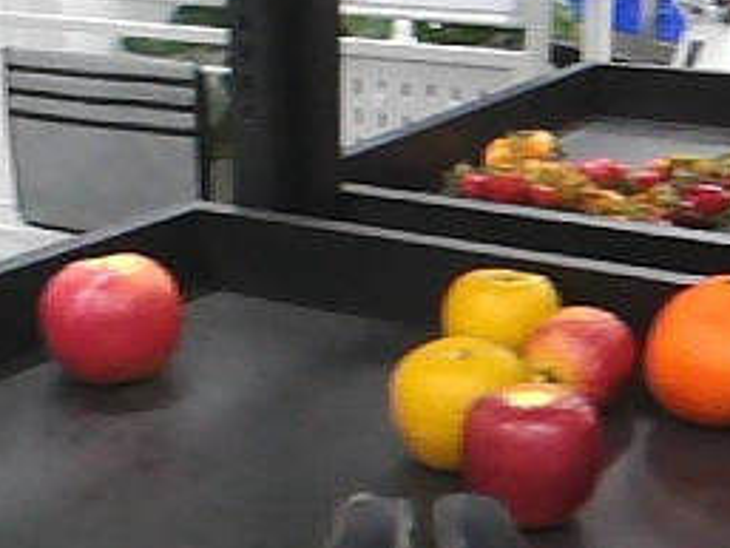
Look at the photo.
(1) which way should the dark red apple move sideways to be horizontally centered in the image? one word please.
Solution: left
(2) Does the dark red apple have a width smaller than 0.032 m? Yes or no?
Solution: no
